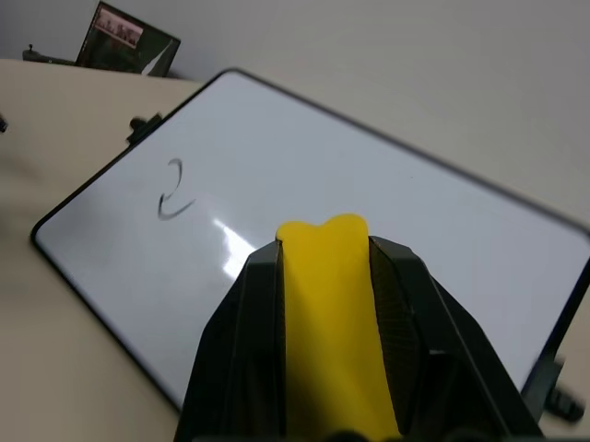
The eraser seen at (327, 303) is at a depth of nine centimetres.
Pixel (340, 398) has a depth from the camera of eight centimetres.
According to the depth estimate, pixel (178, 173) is twenty-five centimetres from the camera.
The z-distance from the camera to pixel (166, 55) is eighty-one centimetres.
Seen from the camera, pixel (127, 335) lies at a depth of nineteen centimetres.
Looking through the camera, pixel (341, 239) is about ten centimetres away.
